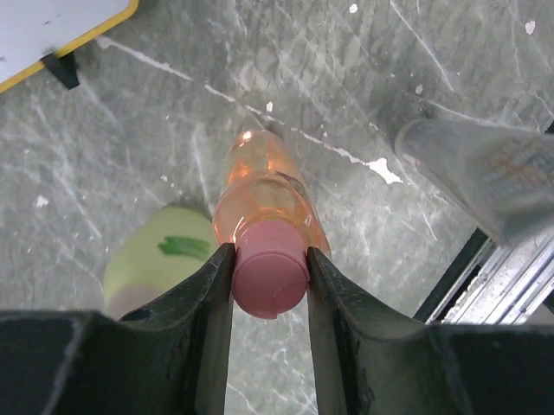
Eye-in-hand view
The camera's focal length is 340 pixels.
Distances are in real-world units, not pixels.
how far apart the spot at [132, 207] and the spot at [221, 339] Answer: 29.1 cm
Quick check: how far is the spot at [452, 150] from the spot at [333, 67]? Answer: 13.9 cm
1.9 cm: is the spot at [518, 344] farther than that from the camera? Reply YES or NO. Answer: YES
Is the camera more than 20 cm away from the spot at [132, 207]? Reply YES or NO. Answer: YES
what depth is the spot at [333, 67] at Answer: 31.2 cm
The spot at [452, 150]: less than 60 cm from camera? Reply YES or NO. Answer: YES
